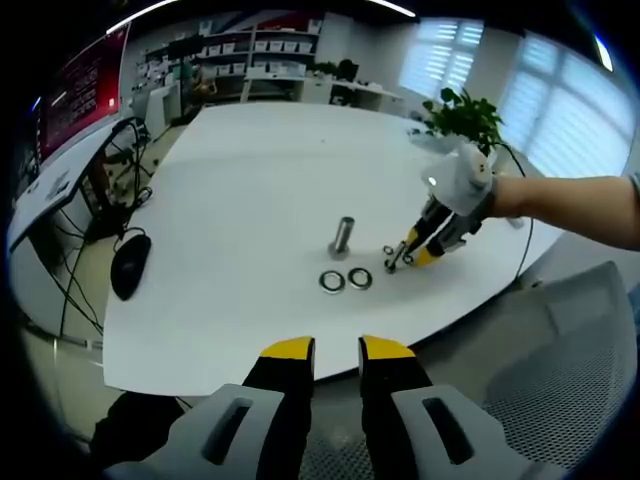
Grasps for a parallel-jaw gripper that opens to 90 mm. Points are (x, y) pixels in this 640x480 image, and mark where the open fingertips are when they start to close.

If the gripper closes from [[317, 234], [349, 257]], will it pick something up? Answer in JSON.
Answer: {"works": false, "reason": "misses"}

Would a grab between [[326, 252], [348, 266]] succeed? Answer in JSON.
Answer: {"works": false, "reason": "misses"}

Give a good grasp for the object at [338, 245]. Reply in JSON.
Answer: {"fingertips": [[329, 232], [355, 240]]}

